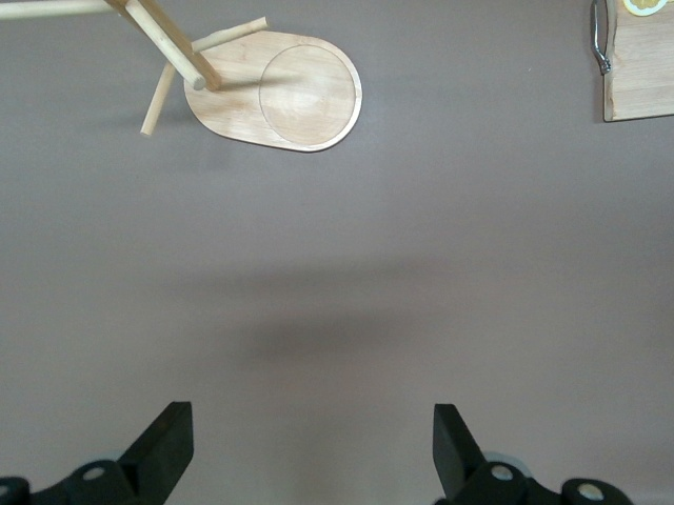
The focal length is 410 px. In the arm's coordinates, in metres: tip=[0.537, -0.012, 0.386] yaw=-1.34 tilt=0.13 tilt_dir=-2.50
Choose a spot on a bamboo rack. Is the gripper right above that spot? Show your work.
Bamboo rack: at (285, 95)
Spot straight below the gripper: (316, 242)
Error right in the picture ≈ -0.033 m
Error up in the picture ≈ 0.188 m
Picture right, in the arm's axes = (cos(yaw), sin(yaw)) = (cos(-1.34), sin(-1.34)) = (0.229, -0.973)
Picture up, in the arm's axes = (-sin(yaw), cos(yaw)) = (0.973, 0.229)
Move = error right × picture right + error up × picture up = -0.033 × (0.229, -0.973) + 0.188 × (0.973, 0.229) = (0.175, 0.075) m
New position = tip + move = (0.537, -0.012) + (0.175, 0.075) = (0.712, 0.063) m
Length of the move = √(0.175² + 0.075²) = 0.190 m
Lined up (within 0.02 m)? 0.190 ≥ 0.02, so no
